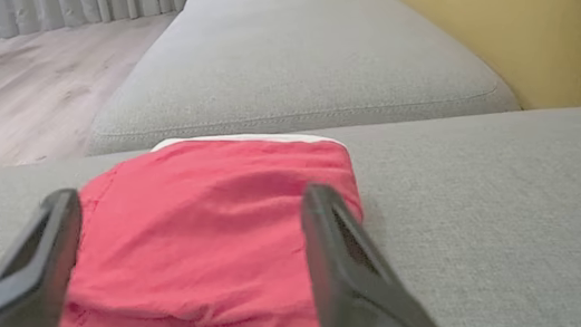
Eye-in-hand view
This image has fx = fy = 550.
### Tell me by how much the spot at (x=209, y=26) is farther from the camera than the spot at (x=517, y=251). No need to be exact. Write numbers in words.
seventy-six centimetres

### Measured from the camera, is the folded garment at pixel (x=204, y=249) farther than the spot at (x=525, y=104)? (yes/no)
no

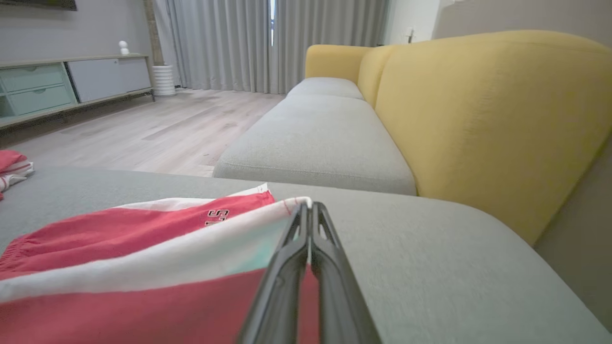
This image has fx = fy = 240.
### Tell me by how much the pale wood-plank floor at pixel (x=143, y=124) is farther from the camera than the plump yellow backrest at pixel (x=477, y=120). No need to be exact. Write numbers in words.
one hundred fifty centimetres

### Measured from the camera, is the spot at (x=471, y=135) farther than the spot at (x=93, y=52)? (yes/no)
no

